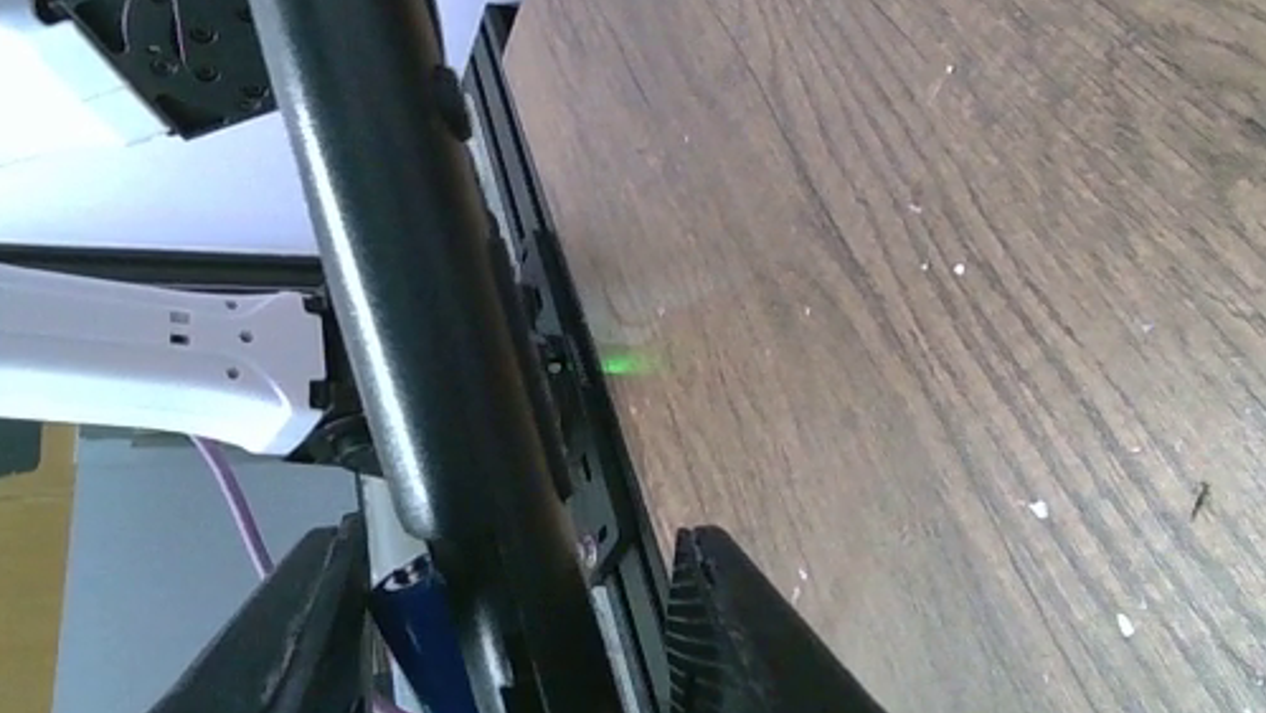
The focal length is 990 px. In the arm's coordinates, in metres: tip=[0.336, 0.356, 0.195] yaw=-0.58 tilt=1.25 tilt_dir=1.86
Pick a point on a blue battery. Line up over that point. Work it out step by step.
Blue battery: pixel (432, 699)
Going straight down, the gripper lands at: (556, 585)
Offset right in the image ≈ 0.004 m
Offset up in the image ≈ -0.008 m
Image right, in the arm's axes = (cos(yaw), sin(yaw)) = (cos(-0.58), sin(-0.58)) = (0.836, -0.548)
Image up, in the arm's axes = (-sin(yaw), cos(yaw)) = (0.548, 0.836)
Move = offset right × image right + offset up × image up = 0.004 × (0.836, -0.548) + (-0.008) × (0.548, 0.836) = (-0.001, -0.009) m
Target = tip + move = (0.336, 0.356) + (-0.001, -0.009) = (0.335, 0.347) m
Distance to move = √((-0.001)² + (-0.009)²) = 0.009 m
Lined up to begin with (within 0.02 m)? 0.009 < 0.02, so yes
